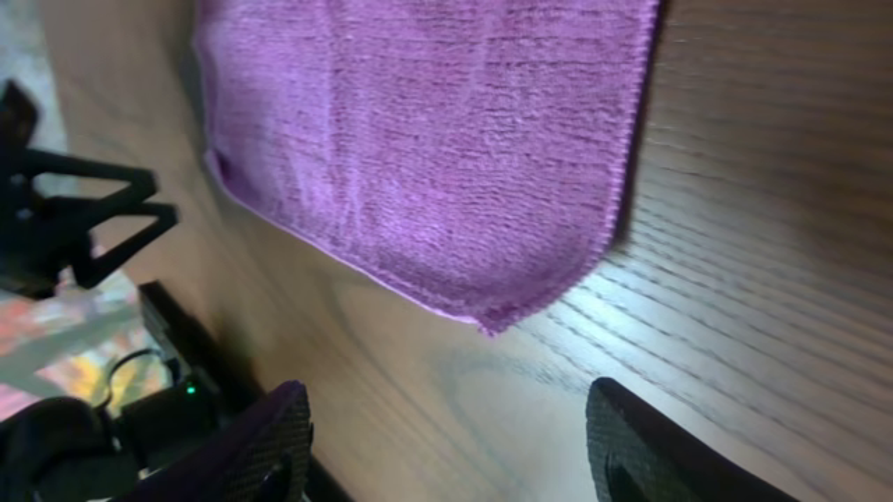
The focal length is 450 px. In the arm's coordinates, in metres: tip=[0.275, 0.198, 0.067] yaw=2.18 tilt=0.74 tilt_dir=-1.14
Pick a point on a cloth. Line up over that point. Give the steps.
Cloth: pixel (420, 120)
Where the gripper would land: (602, 299)
Error right in the image: about -0.082 m
Error up in the image: about 0.055 m
Image right, in the arm's axes = (cos(yaw), sin(yaw)) = (cos(2.18), sin(2.18)) = (-0.572, 0.820)
Image up, in the arm's axes = (-sin(yaw), cos(yaw)) = (-0.820, -0.572)
Move = error right * image right + error up * image up = -0.082 * (-0.572, 0.820) + 0.055 * (-0.820, -0.572) = (0.002, -0.099) m
Goal = tip + move = (0.275, 0.198) + (0.002, -0.099) = (0.277, 0.099) m
Distance to move = sqrt(0.002^2 + (-0.099)^2) = 0.099 m
Lined up already (within 0.02 m)? 0.099 >= 0.02, so no
